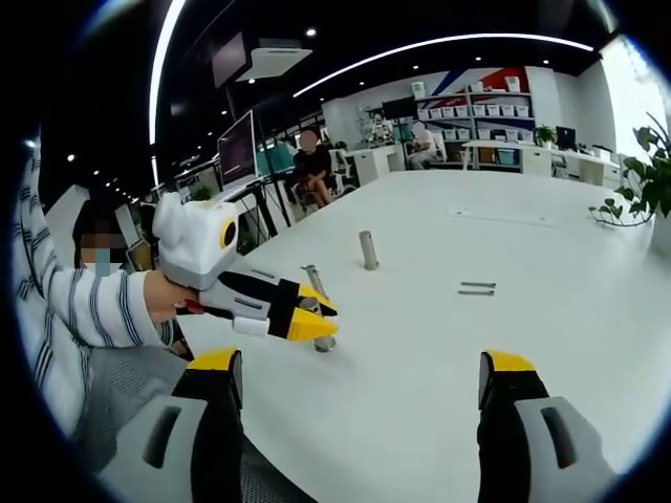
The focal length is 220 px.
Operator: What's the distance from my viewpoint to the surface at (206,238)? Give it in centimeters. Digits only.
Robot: 14.7
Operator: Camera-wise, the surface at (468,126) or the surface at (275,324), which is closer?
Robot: surface at (275,324)
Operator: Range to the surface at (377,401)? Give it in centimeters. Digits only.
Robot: 17.7
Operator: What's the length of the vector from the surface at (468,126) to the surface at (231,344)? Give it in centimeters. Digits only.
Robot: 549.1
